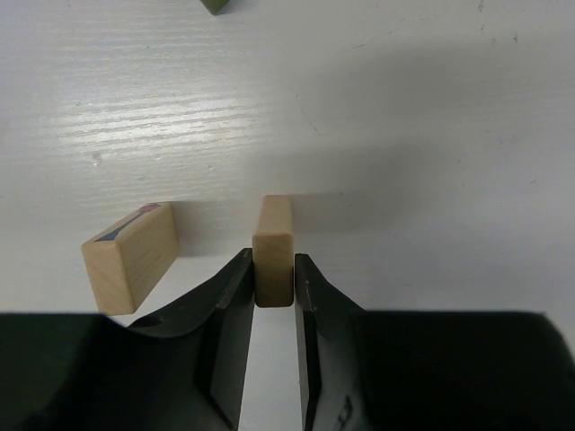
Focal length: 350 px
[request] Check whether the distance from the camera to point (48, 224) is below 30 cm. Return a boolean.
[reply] True
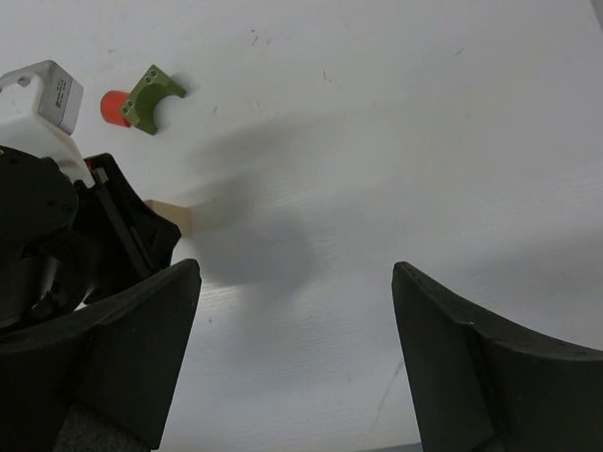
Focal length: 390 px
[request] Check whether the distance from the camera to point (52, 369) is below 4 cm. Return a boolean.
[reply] False
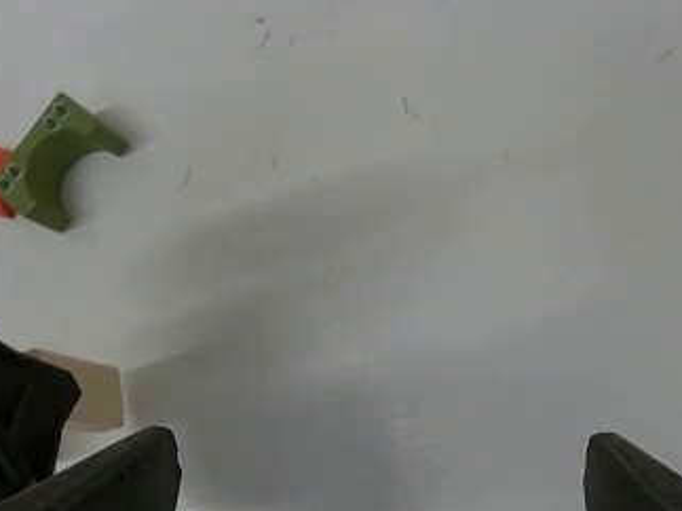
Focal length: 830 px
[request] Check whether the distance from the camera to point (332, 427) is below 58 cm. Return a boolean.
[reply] True
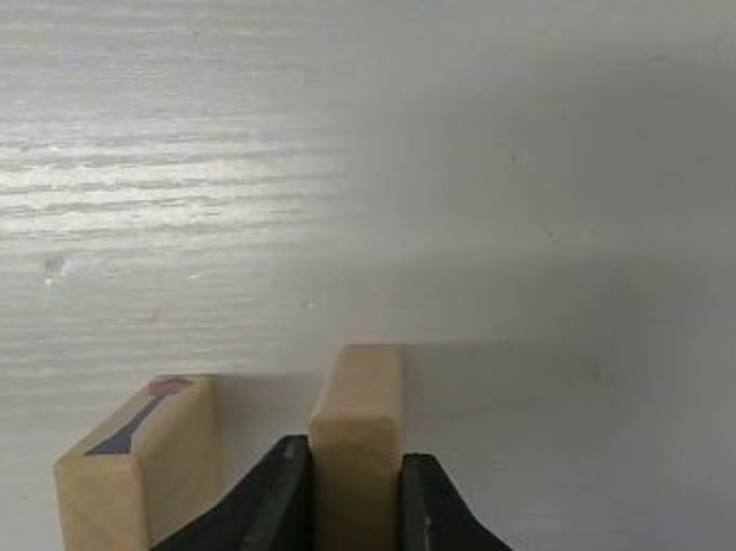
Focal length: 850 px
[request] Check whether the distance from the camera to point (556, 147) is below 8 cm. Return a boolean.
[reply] False
